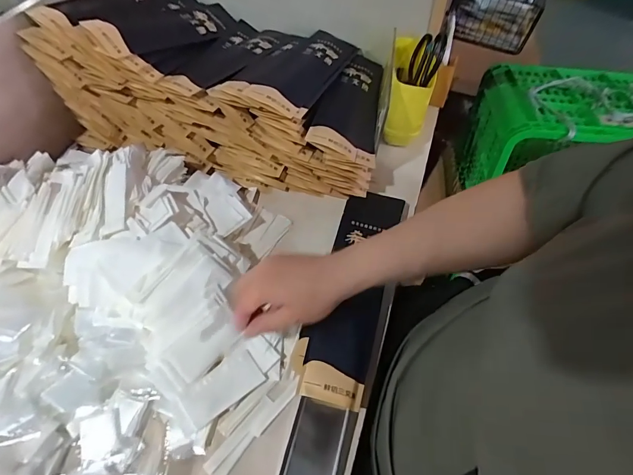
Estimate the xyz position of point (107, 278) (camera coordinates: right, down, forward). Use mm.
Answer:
(-243, 48, 446)

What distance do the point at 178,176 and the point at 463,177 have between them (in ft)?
2.35

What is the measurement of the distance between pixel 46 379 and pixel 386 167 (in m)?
0.53

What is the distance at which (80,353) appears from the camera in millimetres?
420

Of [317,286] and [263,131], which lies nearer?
[317,286]

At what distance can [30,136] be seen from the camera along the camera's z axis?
23.53 inches

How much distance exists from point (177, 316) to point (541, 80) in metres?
0.89

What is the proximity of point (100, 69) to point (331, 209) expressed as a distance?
0.39 metres

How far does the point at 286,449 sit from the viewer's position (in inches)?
15.75

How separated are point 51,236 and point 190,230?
0.16 metres

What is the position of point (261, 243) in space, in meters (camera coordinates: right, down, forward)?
(-0.078, 0.008, 0.545)

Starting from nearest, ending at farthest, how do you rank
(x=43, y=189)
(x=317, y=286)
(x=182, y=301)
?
1. (x=317, y=286)
2. (x=182, y=301)
3. (x=43, y=189)

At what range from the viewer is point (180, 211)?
0.49m

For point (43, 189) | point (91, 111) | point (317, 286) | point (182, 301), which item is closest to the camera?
point (317, 286)

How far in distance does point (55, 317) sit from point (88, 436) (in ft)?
0.45

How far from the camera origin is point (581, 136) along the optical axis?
643mm

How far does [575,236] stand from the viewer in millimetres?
280

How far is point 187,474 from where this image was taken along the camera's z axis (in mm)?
390

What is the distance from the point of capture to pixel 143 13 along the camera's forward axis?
0.61 m

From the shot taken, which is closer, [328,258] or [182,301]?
[328,258]

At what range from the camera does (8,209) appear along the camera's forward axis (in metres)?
0.47

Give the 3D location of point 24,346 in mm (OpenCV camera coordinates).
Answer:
(-317, 119, 416)

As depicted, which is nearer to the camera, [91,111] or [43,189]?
[43,189]
